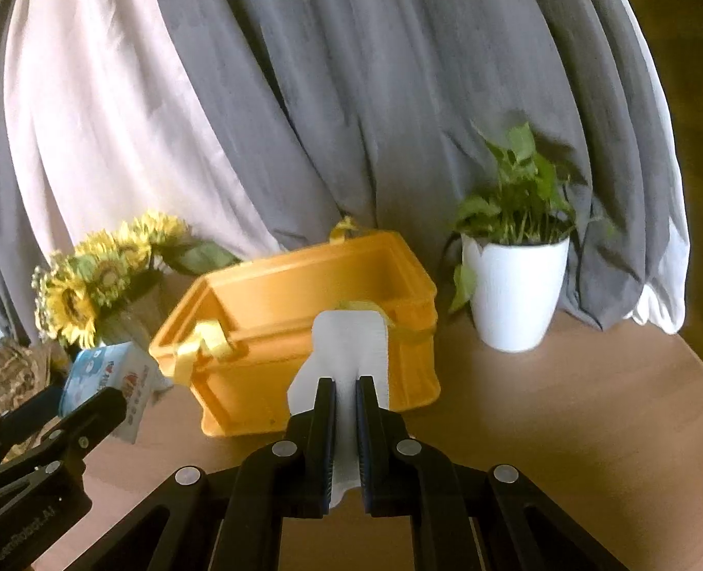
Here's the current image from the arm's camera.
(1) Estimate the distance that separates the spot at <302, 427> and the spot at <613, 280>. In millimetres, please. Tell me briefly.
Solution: The Euclidean distance from the spot at <302, 427> to the spot at <613, 280> measures 463 millimetres.
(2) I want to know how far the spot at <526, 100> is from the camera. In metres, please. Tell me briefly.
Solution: The range from the camera to the spot at <526, 100> is 0.305 metres.
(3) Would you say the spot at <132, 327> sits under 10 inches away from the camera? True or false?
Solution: false
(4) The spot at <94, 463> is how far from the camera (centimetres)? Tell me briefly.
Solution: The spot at <94, 463> is at a depth of 29.4 centimetres.
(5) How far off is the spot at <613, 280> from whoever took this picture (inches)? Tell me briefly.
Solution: The range from the camera to the spot at <613, 280> is 13.2 inches.
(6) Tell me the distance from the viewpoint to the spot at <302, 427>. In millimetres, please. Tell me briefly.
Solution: The distance between the lens and the spot at <302, 427> is 86 millimetres.
